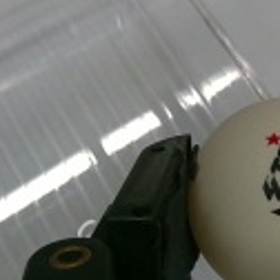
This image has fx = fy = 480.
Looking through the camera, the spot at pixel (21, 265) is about 0.226m away.
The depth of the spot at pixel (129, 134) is 0.235m.
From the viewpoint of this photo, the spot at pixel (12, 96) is 0.248m away.
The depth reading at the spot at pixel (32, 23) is 0.257m.
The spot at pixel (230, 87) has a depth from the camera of 0.234m.
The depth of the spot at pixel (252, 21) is 0.242m.
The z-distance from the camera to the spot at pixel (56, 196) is 0.232m.
